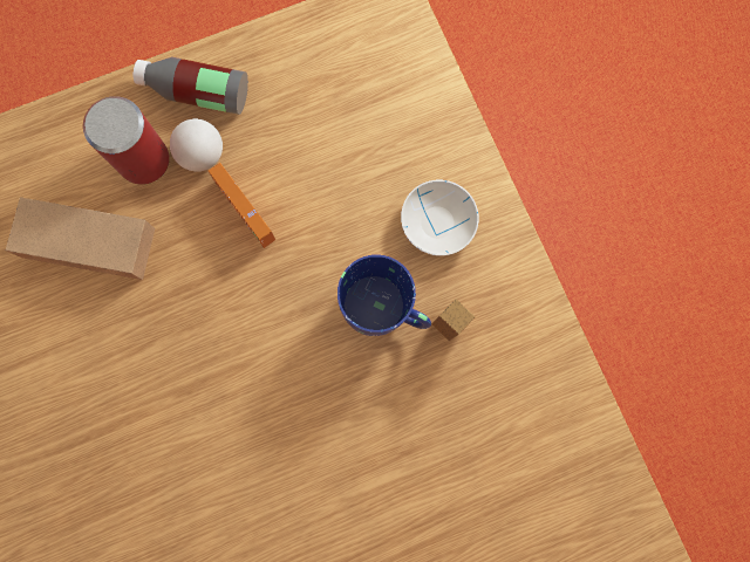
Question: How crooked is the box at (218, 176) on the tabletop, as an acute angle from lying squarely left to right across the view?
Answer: ~53 degrees

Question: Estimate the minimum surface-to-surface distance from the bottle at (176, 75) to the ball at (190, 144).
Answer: ~2.2 centimetres

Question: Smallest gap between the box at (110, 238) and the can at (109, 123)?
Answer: ~5.0 centimetres

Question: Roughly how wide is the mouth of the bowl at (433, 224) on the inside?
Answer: ~9.1 centimetres

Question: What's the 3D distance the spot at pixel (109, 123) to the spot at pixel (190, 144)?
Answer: ~9.6 centimetres

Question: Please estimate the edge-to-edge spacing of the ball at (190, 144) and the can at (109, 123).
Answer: ~0.8 centimetres

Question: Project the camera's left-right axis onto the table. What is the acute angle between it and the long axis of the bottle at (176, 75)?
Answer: ~11 degrees

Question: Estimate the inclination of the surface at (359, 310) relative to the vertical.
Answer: ~90 degrees

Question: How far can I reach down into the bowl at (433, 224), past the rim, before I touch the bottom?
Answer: ~2.6 centimetres

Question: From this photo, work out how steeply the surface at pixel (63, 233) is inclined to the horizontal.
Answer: ~0 degrees

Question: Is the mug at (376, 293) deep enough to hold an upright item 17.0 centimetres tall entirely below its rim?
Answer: Nope

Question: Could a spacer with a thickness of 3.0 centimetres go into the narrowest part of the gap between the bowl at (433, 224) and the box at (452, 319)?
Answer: Yep

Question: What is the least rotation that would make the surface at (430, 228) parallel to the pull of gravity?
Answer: ~89 degrees

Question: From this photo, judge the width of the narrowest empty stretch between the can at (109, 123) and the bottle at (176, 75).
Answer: ~4.4 centimetres

